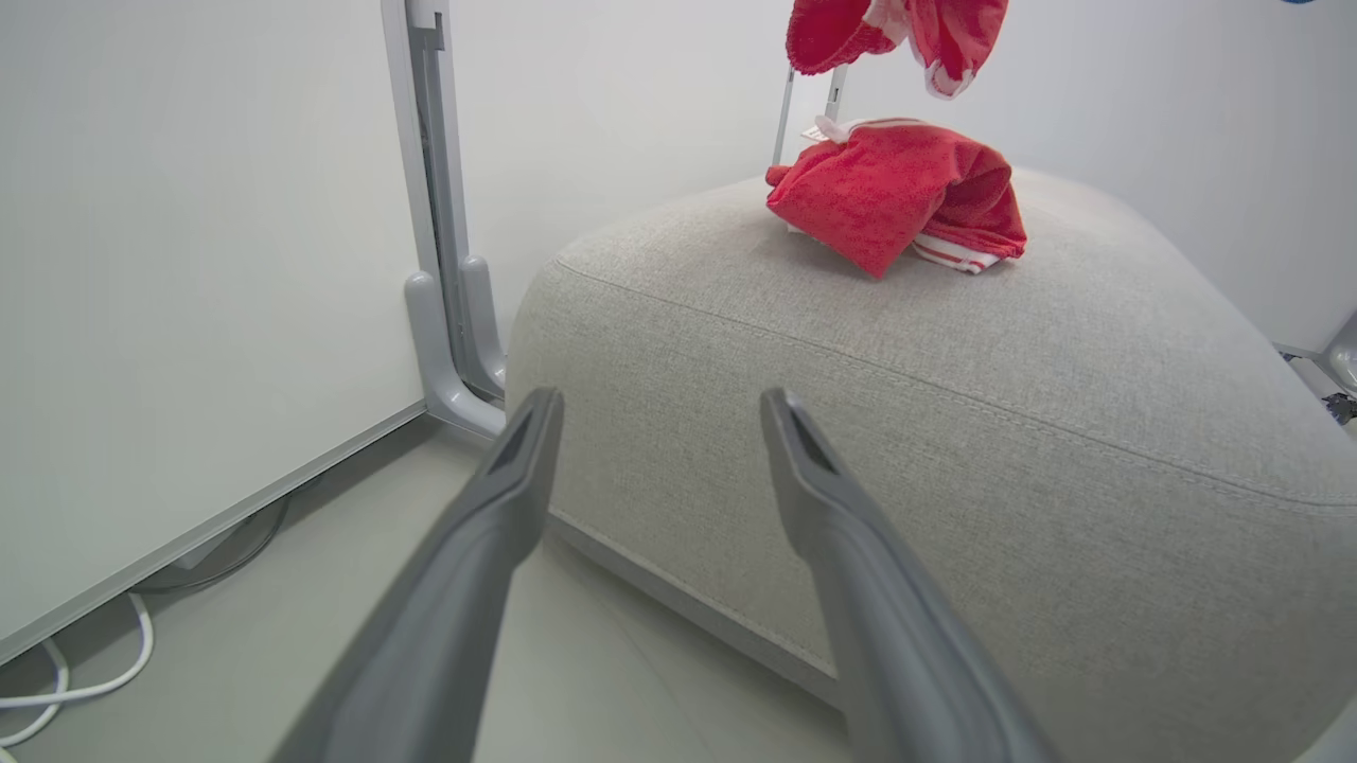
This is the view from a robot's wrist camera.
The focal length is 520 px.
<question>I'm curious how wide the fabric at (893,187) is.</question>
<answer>8.9 cm</answer>
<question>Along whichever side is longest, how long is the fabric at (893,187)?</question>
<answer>16.1 cm</answer>
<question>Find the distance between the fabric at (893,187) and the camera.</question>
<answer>30.2 cm</answer>
